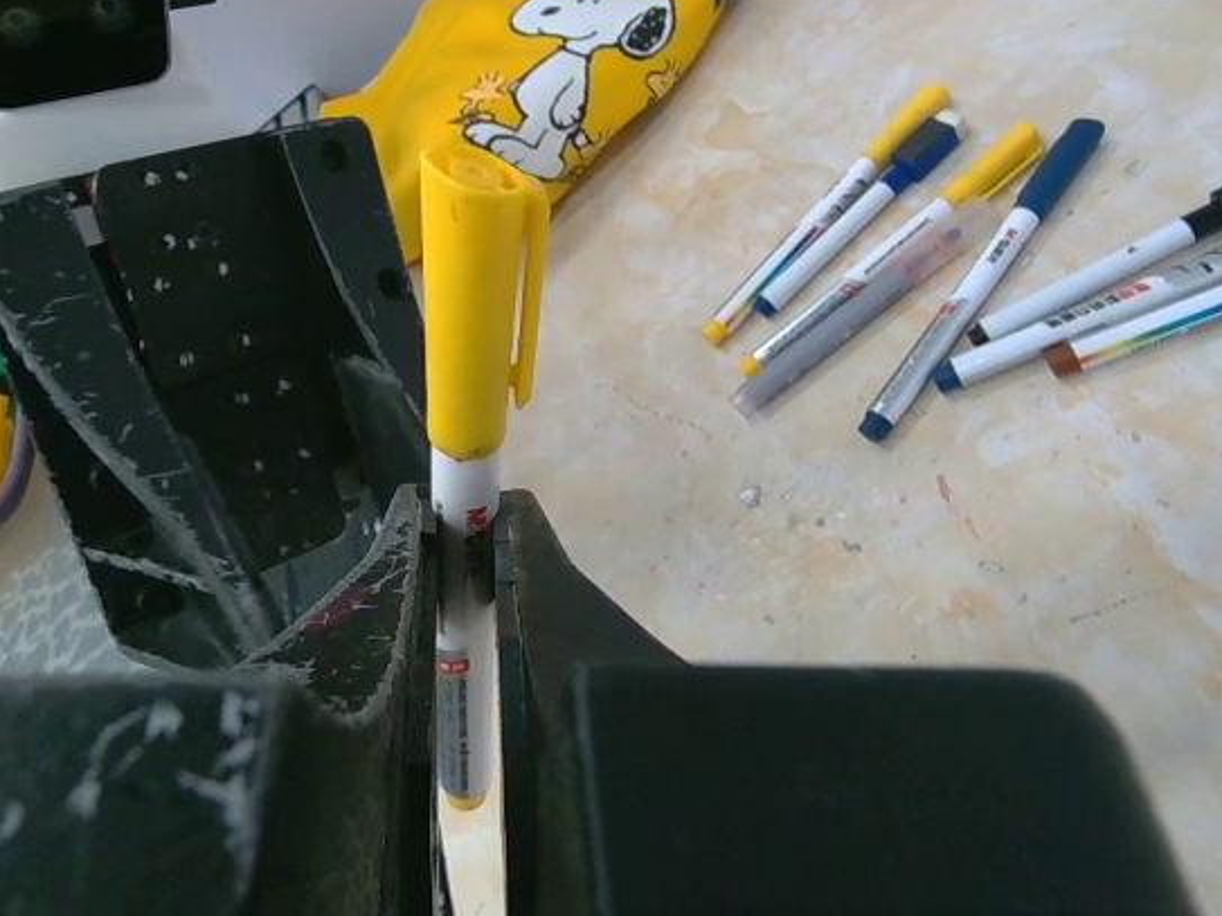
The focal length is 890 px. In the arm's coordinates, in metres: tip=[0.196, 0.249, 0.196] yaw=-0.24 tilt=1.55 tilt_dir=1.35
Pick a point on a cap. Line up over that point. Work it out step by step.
Cap: at (464, 309)
Where the gripper would land: (816, 761)
Offset right in the image ~ 0.028 m (measured in the arm's xy plane; from this camera angle, the point appears left of the landing spot)
Offset up in the image ~ -0.005 m (measured in the arm's xy plane; from this camera angle, the point appears above the landing spot)
Image right, in the arm's axes = (cos(yaw), sin(yaw)) = (cos(-0.24), sin(-0.24)) = (0.971, -0.238)
Image up, in the arm's axes = (-sin(yaw), cos(yaw)) = (0.238, 0.971)
Move = offset right * image right + offset up * image up = 0.028 * (0.971, -0.238) + (-0.005) * (0.238, 0.971) = (0.026, -0.012) m
New position = tip + move = (0.196, 0.249) + (0.026, -0.012) = (0.222, 0.237) m
Length of the move = sqrt(0.026**2 + (-0.012)**2) = 0.029 m
Lined up before the move (within 0.02 m)? 0.029 >= 0.02, so no
